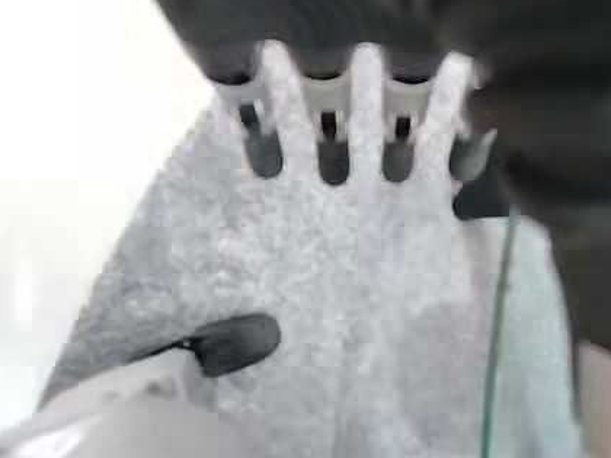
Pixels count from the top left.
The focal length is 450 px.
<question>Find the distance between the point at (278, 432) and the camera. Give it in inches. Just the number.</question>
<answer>24.1</answer>
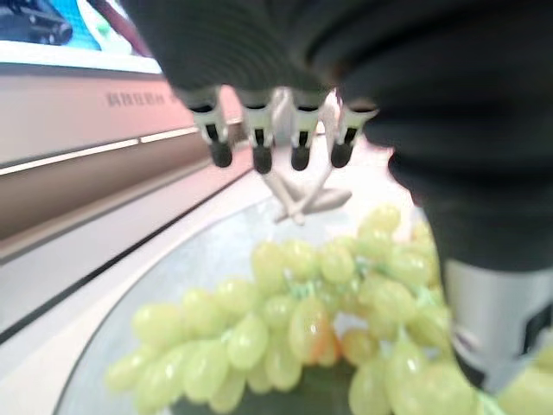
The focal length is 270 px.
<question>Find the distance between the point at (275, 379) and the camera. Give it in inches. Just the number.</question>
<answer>6.0</answer>
